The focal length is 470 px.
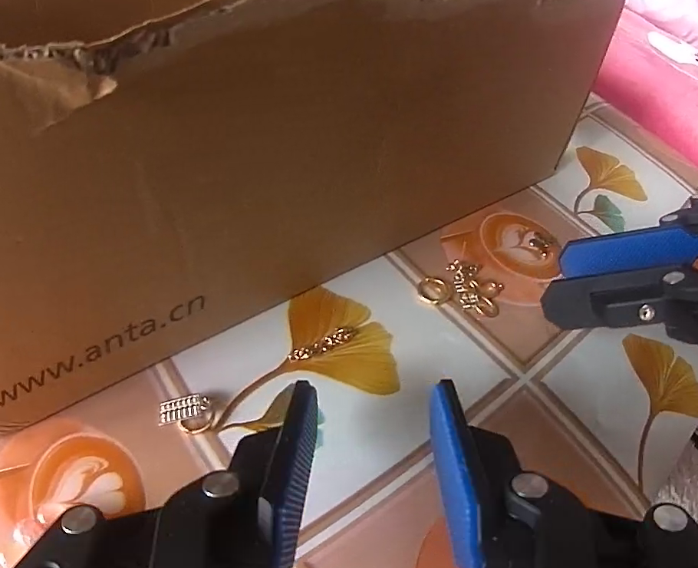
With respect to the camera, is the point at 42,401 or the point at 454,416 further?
the point at 42,401

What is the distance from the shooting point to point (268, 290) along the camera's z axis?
159 mm

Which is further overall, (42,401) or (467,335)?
(467,335)

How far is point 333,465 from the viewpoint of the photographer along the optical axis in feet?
0.433

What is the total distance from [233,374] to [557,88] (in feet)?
0.576

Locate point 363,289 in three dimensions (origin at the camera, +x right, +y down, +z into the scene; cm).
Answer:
(0.5, 0.2, 17.8)

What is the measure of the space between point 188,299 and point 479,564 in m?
0.108

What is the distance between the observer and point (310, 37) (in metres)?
0.097

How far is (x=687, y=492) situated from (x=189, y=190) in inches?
8.24

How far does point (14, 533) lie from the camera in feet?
0.333

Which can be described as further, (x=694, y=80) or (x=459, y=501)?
(x=694, y=80)

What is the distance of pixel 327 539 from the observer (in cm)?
11.6

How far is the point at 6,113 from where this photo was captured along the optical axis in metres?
0.066

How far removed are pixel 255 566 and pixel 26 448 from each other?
0.105 metres

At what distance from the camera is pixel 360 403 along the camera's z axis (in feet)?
0.480

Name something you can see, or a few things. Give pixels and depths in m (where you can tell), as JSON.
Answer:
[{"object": "cardboard box", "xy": [214, 152], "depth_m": 0.105}, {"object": "table", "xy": [28, 490], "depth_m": 0.112}, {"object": "silver charm", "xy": [183, 411], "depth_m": 0.137}, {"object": "short gold chain", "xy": [321, 344]}]

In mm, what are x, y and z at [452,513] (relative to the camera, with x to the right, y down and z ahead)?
(21, 46, 86)

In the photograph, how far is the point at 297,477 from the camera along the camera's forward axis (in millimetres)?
89
